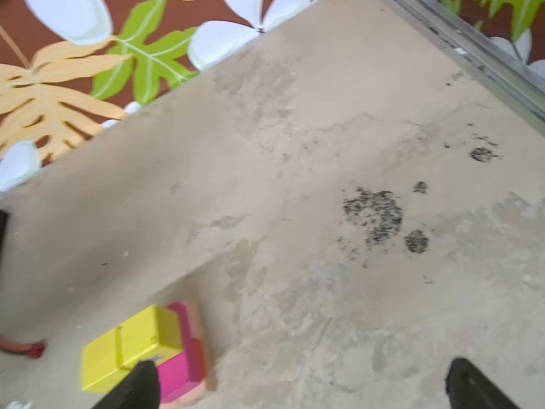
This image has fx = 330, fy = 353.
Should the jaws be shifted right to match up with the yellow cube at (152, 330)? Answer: no
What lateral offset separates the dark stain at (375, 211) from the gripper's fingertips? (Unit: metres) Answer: Approximately 0.07 m to the right.
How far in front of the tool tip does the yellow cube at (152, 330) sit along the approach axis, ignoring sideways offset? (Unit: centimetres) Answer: About 10 cm along the axis.
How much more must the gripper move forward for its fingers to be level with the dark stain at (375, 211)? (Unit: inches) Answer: 8 in in the pointing direction.
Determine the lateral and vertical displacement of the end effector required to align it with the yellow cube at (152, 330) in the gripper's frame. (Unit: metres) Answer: Shift 0.10 m to the left and 0.10 m down.
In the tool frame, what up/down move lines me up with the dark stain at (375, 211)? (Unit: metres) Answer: The up/down offset of the dark stain at (375, 211) from the tool axis, in the gripper's frame, is 0.06 m down.
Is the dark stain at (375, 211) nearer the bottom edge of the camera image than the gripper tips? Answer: No.
